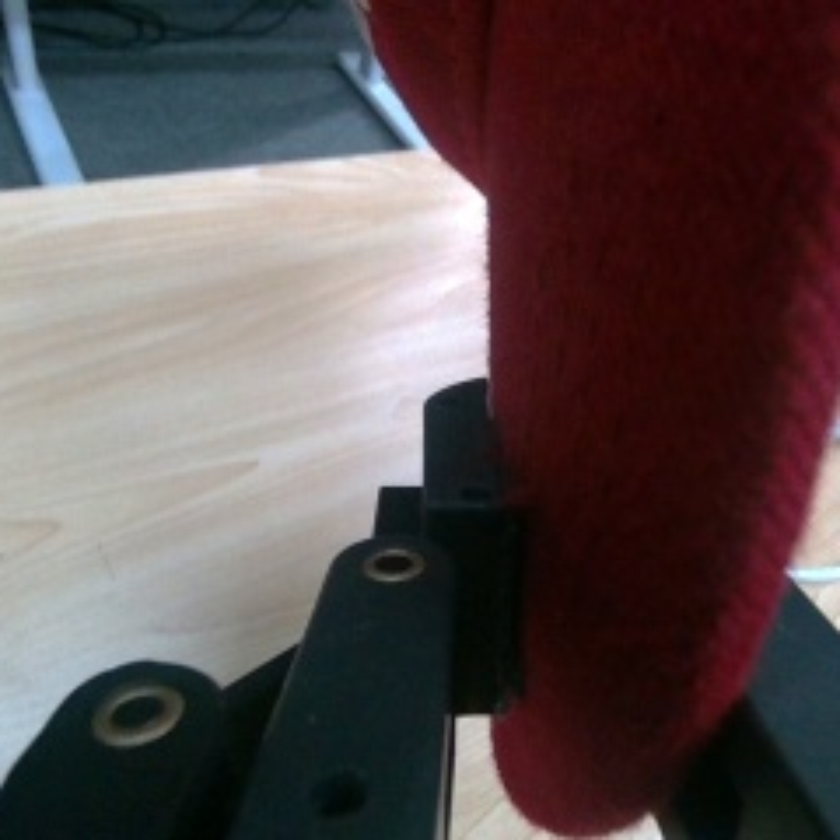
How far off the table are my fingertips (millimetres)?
approximately 153 mm

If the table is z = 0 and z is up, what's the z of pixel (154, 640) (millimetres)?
approximately 0 mm

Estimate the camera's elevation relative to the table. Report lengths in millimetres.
approximately 237 mm

